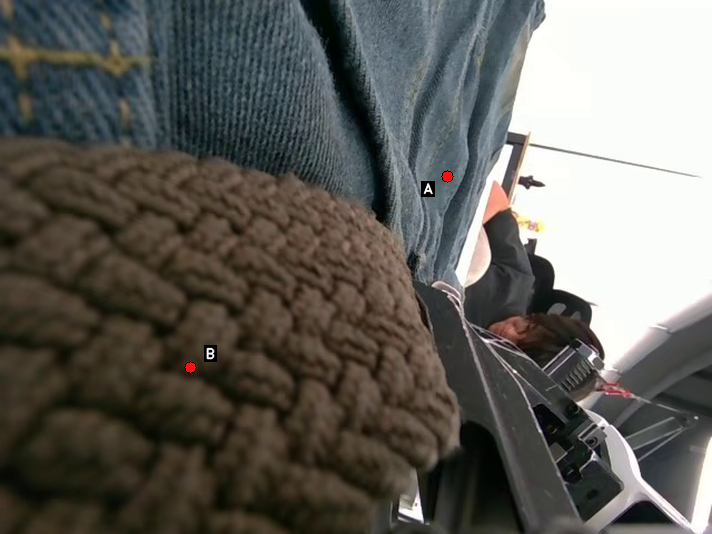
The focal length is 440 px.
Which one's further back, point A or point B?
point A
